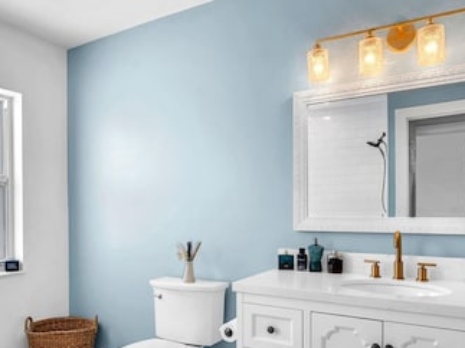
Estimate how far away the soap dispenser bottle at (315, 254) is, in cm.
216.2
